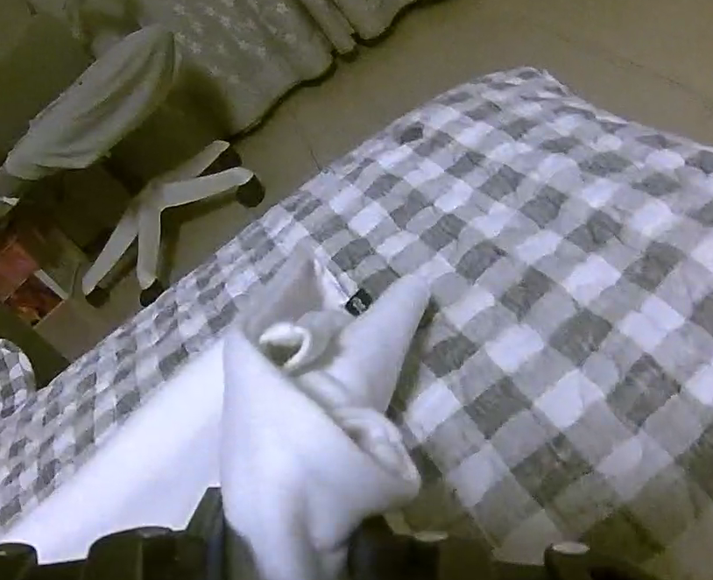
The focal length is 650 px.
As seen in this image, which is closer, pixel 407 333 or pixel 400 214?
pixel 407 333

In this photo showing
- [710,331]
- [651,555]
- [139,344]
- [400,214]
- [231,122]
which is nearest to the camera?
[651,555]

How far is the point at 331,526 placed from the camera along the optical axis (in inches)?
4.67

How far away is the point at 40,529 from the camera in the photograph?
24.6cm

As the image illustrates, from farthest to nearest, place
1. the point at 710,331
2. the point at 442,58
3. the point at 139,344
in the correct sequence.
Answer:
the point at 442,58 > the point at 139,344 > the point at 710,331

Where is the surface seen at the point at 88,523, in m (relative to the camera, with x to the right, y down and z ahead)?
(-0.108, 0.094, 0.237)

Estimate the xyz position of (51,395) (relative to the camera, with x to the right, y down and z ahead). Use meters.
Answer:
(-0.201, 0.068, 0.395)

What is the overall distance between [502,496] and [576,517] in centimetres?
2.3

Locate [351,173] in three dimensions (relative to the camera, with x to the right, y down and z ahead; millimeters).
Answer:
(-2, -63, 346)

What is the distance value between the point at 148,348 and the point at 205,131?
58.21 inches

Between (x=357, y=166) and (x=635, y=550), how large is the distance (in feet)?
0.84

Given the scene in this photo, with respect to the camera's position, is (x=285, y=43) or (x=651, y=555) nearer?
(x=651, y=555)

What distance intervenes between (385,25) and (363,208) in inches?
60.83

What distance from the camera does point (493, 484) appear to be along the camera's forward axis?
0.17 m

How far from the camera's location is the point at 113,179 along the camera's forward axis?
4.949 ft

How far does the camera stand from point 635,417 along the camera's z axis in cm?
16.1

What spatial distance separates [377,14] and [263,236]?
1.50 m

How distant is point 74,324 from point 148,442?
149.2 cm

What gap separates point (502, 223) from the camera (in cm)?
25.2

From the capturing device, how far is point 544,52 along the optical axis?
1240mm

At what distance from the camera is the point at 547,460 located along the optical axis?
167mm

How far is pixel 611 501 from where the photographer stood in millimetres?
148
